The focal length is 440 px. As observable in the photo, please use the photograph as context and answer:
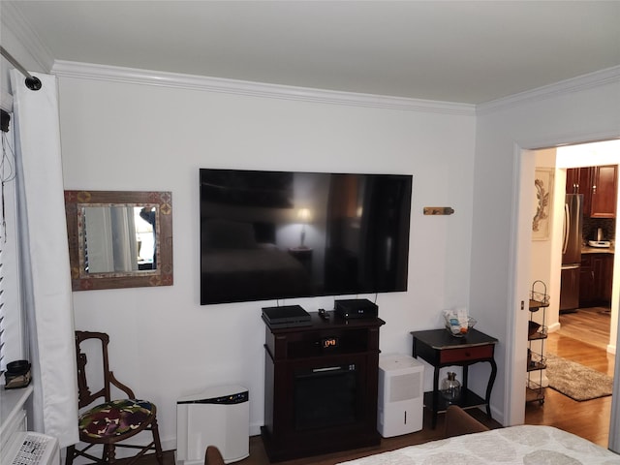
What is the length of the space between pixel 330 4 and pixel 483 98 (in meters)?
2.14

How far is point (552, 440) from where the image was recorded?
2.14m

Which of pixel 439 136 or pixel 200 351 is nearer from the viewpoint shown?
pixel 200 351

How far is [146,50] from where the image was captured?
2.56 meters

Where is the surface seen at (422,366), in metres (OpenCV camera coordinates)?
(0.89, 1.05, 3.49)

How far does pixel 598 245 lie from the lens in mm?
7234

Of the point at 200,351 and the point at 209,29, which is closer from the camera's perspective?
the point at 209,29

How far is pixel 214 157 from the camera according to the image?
10.4ft

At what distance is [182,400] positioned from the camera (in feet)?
9.80

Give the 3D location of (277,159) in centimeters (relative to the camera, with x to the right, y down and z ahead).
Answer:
(-24, -55, 335)

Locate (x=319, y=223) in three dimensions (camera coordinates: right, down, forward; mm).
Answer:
(70, -70, 3361)

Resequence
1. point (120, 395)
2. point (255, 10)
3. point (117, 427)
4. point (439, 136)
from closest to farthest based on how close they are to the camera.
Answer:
point (255, 10), point (117, 427), point (120, 395), point (439, 136)

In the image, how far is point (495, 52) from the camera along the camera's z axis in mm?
2496

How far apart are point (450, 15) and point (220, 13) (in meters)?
1.05

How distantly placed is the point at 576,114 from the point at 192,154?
265cm

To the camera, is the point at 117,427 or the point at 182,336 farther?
the point at 182,336

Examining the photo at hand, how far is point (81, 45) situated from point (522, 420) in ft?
13.7

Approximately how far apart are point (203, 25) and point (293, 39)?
460mm

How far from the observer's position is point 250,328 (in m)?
3.36

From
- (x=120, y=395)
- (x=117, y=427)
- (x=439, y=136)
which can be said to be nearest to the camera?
(x=117, y=427)

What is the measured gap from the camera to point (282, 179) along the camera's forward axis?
323cm

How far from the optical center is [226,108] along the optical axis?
3.19 metres

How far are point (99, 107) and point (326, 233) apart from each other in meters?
1.79
